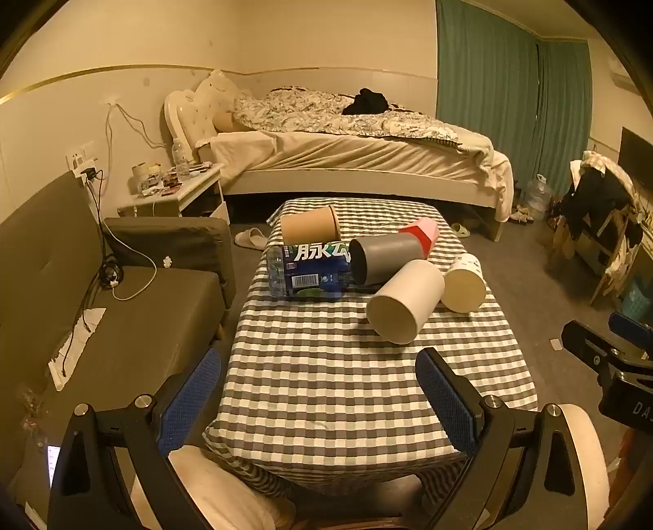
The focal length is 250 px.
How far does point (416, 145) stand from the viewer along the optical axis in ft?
3.770

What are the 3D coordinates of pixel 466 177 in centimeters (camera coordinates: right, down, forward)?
(88.2, -60.0, 120.4)

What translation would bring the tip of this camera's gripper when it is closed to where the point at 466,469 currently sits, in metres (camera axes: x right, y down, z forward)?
(0.038, 0.013, -0.090)

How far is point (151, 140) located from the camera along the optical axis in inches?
39.52

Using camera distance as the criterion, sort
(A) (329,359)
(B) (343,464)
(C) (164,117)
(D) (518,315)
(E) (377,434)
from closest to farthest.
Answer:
(B) (343,464)
(E) (377,434)
(A) (329,359)
(D) (518,315)
(C) (164,117)

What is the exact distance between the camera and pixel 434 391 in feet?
0.281

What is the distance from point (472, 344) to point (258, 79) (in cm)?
299.3

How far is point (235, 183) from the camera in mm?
1333

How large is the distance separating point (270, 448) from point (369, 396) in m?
0.117

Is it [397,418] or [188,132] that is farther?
[188,132]

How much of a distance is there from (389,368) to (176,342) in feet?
1.690

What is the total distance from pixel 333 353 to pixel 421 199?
150.0 centimetres

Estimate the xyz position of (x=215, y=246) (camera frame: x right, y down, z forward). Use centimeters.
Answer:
(-30.9, -10.0, 72.2)

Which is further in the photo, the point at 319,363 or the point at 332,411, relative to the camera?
the point at 319,363

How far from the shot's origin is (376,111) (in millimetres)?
1559

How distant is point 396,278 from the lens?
0.964 ft

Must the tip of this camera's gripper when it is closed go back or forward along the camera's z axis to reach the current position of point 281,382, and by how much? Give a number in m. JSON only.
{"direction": "forward", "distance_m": 0.127}

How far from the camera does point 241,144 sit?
123.3 cm

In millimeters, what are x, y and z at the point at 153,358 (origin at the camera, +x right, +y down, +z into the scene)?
(-397, 194, 497)

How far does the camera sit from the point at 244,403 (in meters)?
0.236

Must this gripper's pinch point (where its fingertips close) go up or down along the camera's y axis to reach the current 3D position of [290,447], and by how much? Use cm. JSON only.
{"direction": "down", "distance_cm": 12.7}

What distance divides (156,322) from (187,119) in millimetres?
1253

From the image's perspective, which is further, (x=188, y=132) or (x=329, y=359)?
(x=188, y=132)

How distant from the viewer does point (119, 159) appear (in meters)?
0.814

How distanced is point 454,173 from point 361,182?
0.565 meters

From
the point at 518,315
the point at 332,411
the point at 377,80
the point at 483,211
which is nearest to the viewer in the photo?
the point at 332,411

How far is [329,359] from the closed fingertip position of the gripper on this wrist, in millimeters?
161
